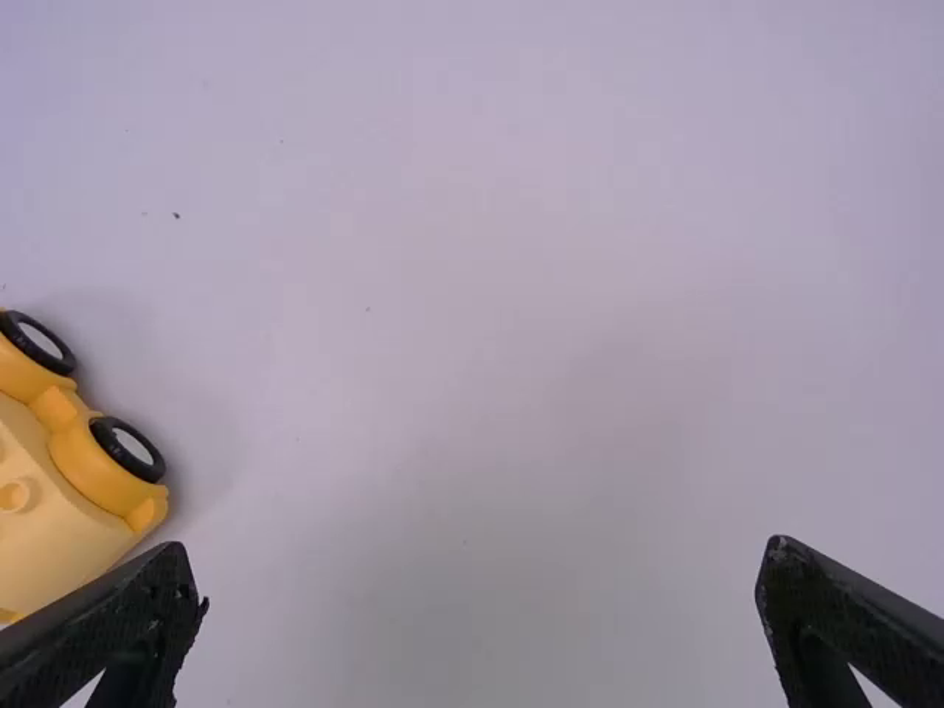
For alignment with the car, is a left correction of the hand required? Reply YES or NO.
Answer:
YES.
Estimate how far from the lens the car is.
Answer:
16 centimetres.
